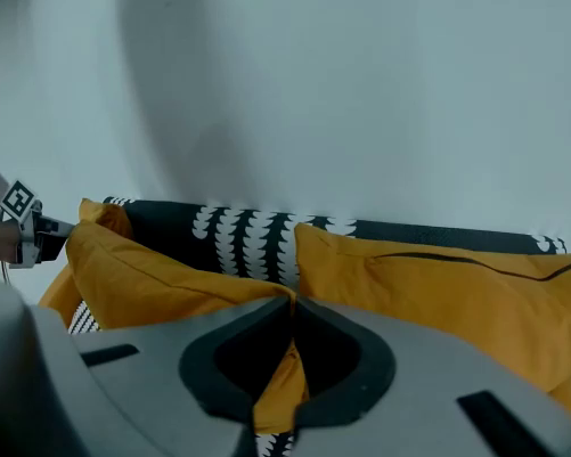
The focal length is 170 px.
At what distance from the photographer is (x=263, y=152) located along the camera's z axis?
0.757 ft

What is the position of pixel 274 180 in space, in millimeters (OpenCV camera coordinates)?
(-18, -74, 259)

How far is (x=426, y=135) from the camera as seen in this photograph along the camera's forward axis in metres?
0.142

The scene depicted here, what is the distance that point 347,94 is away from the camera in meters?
0.147

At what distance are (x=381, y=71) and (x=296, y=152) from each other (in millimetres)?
139

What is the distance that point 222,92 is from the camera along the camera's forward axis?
7.32 inches

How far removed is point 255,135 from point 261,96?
0.053m

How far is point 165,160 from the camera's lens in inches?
12.27

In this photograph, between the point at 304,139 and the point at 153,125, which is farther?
the point at 153,125

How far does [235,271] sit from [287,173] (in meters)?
0.221

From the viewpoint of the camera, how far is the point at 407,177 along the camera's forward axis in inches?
7.24

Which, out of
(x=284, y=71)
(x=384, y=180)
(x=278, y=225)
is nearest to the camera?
(x=284, y=71)

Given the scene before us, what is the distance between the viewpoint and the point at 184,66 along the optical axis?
168 millimetres

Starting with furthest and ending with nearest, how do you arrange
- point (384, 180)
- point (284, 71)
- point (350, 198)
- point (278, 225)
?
point (278, 225) → point (350, 198) → point (384, 180) → point (284, 71)

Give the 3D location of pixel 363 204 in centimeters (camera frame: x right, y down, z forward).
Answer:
(11.3, -3.4, 23.4)

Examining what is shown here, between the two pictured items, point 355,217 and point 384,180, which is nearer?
point 384,180

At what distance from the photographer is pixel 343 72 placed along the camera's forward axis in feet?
0.433

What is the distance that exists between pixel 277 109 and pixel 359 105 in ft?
0.324

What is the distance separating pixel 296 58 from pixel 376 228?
0.247 m

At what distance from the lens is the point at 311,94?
15.9 cm

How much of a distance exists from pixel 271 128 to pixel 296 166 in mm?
63

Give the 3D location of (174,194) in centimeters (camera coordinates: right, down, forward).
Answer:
(-27.4, -7.9, 37.9)

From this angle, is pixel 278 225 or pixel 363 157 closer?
pixel 363 157
